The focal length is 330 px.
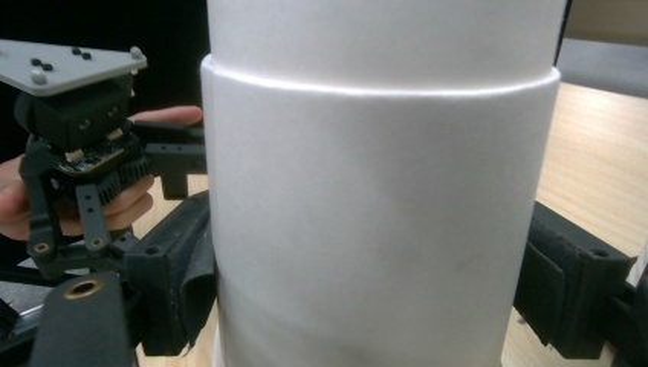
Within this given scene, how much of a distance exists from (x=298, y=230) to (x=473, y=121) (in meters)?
0.030

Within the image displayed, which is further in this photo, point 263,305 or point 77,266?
point 77,266

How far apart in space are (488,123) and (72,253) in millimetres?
189

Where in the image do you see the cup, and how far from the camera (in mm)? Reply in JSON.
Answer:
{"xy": [382, 213], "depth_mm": 49}

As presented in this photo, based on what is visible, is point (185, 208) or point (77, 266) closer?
point (185, 208)

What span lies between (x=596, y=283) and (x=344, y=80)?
0.210 feet

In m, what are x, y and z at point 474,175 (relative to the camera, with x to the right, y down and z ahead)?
(0.023, -0.001, 0.049)

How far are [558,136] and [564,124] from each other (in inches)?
1.21

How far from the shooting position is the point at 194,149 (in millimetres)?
228

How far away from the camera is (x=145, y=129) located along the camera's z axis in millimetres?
225

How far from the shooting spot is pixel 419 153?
1.82 inches

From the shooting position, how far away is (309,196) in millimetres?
51

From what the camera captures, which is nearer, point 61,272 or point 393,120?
point 393,120

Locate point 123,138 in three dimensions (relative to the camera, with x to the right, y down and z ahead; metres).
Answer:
(-0.128, -0.030, 0.212)

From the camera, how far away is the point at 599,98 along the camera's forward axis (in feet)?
1.351

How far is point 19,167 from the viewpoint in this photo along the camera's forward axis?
18.2 cm

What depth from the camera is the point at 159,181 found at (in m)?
0.422

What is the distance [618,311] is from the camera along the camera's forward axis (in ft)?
0.210
